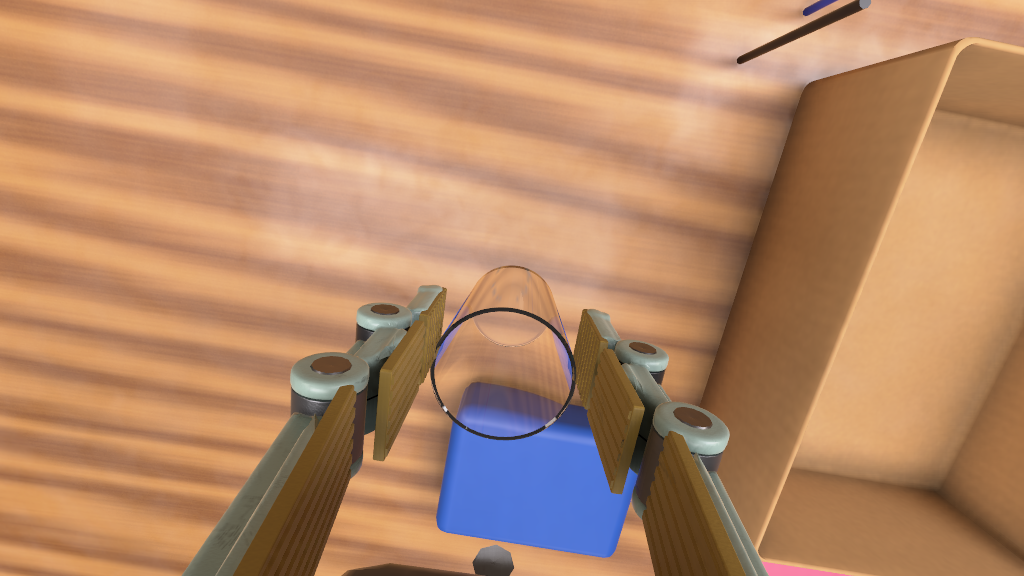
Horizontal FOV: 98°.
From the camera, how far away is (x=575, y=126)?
365mm

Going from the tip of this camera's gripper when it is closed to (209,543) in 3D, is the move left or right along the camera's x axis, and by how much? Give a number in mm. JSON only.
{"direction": "left", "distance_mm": 53}

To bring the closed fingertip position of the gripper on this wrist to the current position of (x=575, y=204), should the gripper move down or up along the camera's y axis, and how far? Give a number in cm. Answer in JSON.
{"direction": "up", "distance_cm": 9.7}

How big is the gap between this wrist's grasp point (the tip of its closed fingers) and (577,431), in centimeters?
21.0

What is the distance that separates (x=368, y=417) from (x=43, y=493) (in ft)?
1.84

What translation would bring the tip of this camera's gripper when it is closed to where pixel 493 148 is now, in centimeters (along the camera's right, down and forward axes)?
(-1.4, -14.1, 16.7)

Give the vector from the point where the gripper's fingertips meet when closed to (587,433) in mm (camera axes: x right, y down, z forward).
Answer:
(65, 97, 179)

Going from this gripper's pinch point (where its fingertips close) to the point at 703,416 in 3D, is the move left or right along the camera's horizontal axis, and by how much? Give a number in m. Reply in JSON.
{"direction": "right", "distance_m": 0.058}

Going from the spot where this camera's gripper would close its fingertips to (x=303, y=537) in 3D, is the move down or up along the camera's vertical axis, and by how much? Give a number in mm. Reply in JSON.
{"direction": "down", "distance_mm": 22}

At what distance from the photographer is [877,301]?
39.8 cm

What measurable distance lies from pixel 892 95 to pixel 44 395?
72.6 cm

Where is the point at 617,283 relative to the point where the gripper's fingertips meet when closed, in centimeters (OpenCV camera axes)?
(9.5, -3.1, 19.6)

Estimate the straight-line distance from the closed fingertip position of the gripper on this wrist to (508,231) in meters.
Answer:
0.20

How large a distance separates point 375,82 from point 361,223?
0.11 metres

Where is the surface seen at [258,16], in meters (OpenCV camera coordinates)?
(-0.195, -0.208, 0.346)

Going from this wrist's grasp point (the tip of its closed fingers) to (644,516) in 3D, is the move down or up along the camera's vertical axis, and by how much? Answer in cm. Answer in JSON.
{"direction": "down", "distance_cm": 4.0}

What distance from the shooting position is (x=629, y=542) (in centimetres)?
47.3

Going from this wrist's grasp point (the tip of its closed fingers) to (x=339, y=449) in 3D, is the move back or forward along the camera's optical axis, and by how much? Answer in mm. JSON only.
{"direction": "back", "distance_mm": 93}

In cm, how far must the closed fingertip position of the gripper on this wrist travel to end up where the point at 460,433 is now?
20.4

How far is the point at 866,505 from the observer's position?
0.40 metres
